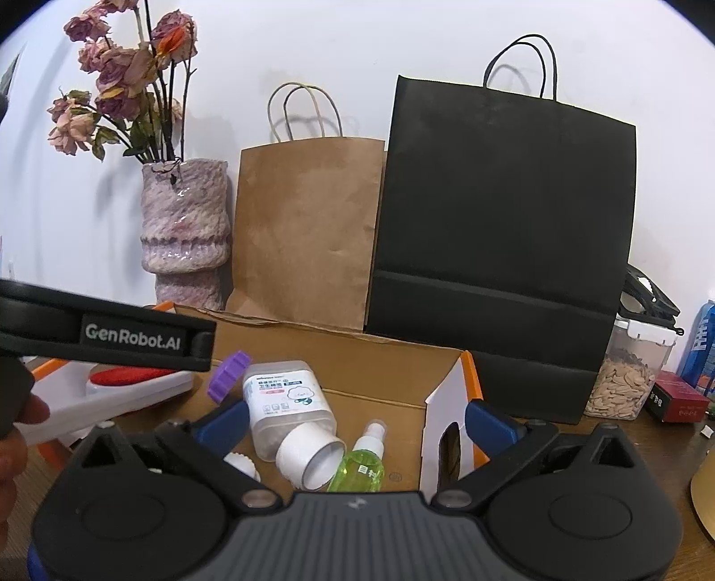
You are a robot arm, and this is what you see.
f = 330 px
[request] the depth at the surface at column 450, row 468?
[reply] I'd say 19.1cm.
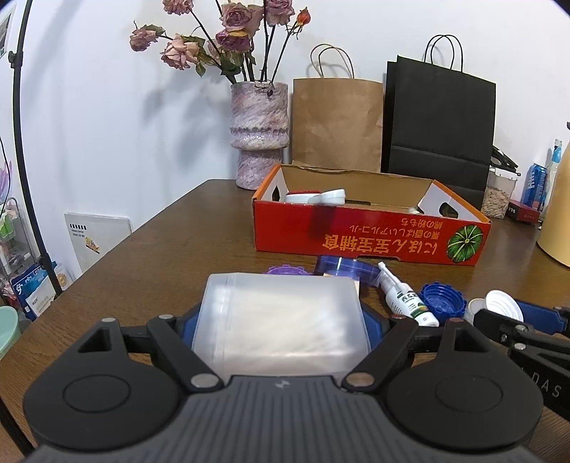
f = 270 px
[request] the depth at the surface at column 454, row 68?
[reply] I'd say 45.7cm.
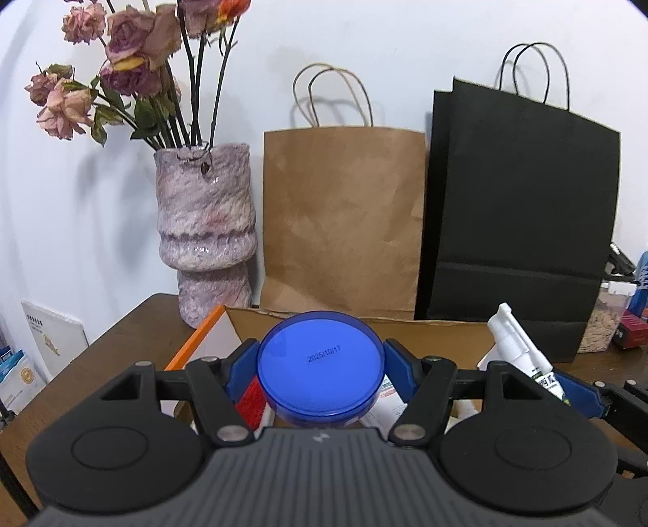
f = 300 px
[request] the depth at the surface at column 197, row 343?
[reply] I'd say 24.8cm.
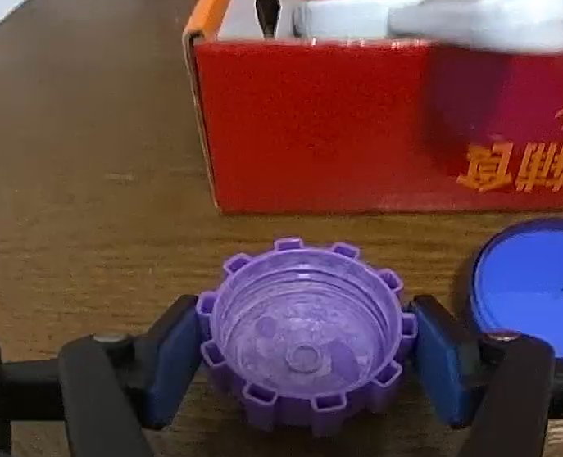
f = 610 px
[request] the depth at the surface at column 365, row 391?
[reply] I'd say 13.1cm.
